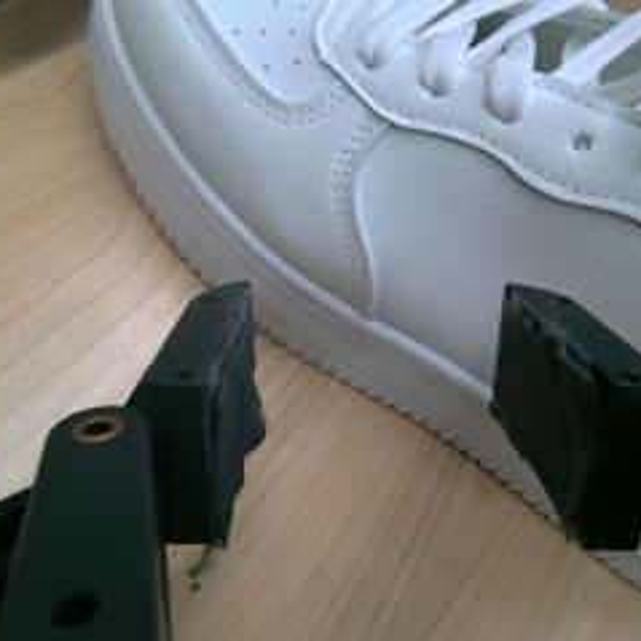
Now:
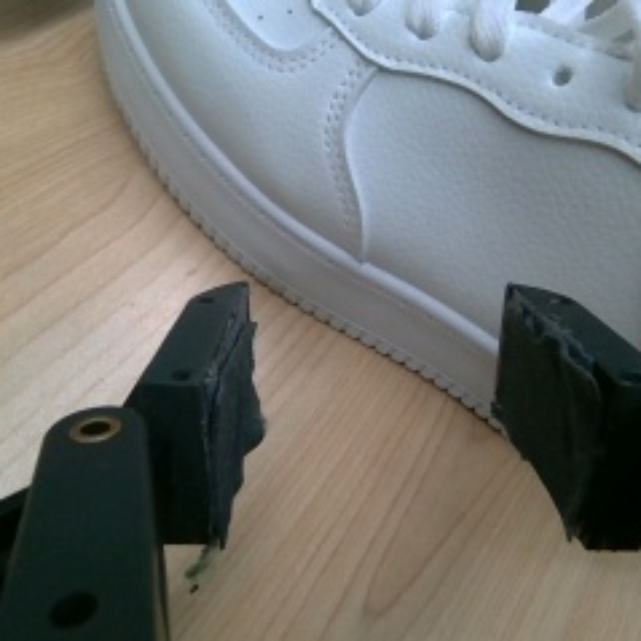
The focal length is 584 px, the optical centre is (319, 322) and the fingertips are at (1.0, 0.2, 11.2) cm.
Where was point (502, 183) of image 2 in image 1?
[519, 247]
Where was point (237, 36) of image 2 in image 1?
[241, 86]
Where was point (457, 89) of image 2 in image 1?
[472, 150]
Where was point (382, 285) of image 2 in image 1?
[390, 342]
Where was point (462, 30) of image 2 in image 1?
[477, 90]
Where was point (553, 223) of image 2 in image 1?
[571, 291]
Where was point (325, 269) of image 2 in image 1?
[330, 324]
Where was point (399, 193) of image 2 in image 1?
[410, 252]
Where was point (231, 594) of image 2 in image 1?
out of view
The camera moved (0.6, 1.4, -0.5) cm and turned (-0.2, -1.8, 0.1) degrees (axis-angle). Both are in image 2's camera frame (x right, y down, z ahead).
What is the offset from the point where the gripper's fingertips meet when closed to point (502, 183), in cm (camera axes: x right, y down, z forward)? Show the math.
Same point in image 1: (519, 247)
Lens distortion: small
Corrected for the turn = (519, 247) rotated by (0.2, 1.8, -0.1) degrees = (540, 244)
Disparity in y = 244 - 183 = 61 px
Pixels from centre = 244 - 322 = -78 px
Depth = (focal length × move down - pixels from centre × move ahead) / disparity = (584 × 1.4 - (-78) × (-0.5)) / 61 = (817.6 - 39) / 61 = 778.6 / 61 = 12.8 cm
Right of the camera = (x - centre x) × depth / focal length = (502 - 319) × 12.8 / 584 = 4.0 cm
Down from the camera = (y - centre y) × depth / focal length = (183 - 322) × 12.8 / 584 = -3.0 cm
Offset = (right, down, depth) - fingertips = (4.0, -3.0, 12.8) - (1.0, 0.2, 11.2) = (3.0, -3.2, 1.6) cm
Between the fingers? no
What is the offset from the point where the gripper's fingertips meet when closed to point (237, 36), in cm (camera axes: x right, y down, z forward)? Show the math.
Same point in image 1: (241, 86)
Lens distortion: small
Corrected for the turn = (241, 86) rotated by (0.2, 1.8, -0.1) degrees = (259, 85)
Disparity in y = 85 - 36 = 49 px
Pixels from centre = 85 - 322 = -237 px
Depth = (focal length × move down - pixels from centre × move ahead) / disparity = (584 × 1.4 - (-237) × (-0.5)) / 49 = (817.6 - 118.5) / 49 = 699.1 / 49 = 14.3 cm
Right of the camera = (x - centre x) × depth / focal length = (237 - 319) × 14.3 / 584 = -2.0 cm
Down from the camera = (y - centre y) × depth / focal length = (36 - 322) × 14.3 / 584 = -7.0 cm
Offset = (right, down, depth) - fingertips = (-2.0, -7.0, 14.3) - (1.0, 0.2, 11.2) = (-3.0, -7.2, 3.1) cm
Between the fingers? no
